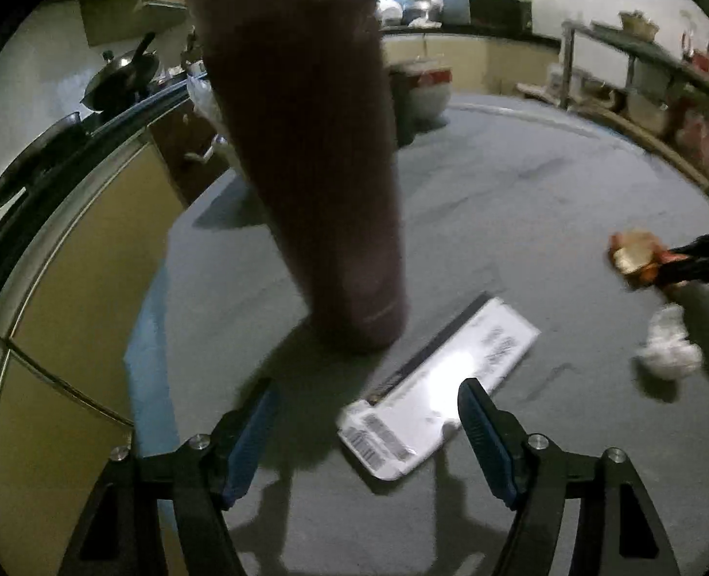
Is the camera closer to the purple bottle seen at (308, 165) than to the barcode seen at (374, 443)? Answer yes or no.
yes
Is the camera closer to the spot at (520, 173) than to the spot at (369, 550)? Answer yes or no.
no
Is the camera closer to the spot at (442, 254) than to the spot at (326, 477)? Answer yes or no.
no
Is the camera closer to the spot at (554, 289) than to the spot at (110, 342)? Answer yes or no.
yes
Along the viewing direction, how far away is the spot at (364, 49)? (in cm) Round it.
7 cm
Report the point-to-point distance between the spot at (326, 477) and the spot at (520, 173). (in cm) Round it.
35 cm
